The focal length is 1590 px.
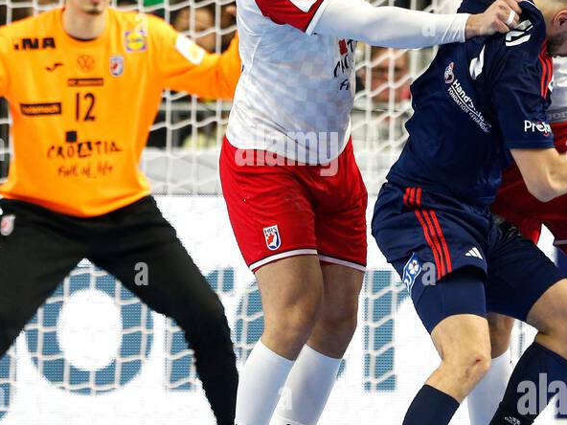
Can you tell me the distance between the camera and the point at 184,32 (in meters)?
8.71

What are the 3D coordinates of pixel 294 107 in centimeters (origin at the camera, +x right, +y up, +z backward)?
(4, 34, -515)

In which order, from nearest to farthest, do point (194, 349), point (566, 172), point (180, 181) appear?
1. point (566, 172)
2. point (194, 349)
3. point (180, 181)

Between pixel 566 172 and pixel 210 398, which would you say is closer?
pixel 566 172

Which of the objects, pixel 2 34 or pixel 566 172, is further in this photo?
pixel 2 34

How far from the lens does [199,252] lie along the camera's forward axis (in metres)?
7.81

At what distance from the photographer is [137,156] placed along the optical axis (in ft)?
22.8

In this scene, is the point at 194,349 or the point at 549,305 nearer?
the point at 549,305

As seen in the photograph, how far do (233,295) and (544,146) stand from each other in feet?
10.8

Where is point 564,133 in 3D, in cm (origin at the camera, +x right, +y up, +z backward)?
(93, 26, -528)

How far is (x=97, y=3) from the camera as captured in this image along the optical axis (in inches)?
268

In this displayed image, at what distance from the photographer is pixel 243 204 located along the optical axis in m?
5.16

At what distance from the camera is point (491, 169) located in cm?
498

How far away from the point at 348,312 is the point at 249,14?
103 centimetres

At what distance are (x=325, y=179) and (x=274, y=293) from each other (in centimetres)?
42

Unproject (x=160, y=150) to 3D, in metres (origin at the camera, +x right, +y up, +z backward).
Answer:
(-0.65, 0.33, -8.39)

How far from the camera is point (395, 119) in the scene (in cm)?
817

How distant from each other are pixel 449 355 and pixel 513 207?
2.62 feet

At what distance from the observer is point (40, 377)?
7687mm

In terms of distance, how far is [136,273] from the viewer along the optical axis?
6719mm

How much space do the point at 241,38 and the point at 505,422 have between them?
1.51 m

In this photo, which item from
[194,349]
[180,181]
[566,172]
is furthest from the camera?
[180,181]

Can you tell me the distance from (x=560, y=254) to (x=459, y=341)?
265 centimetres
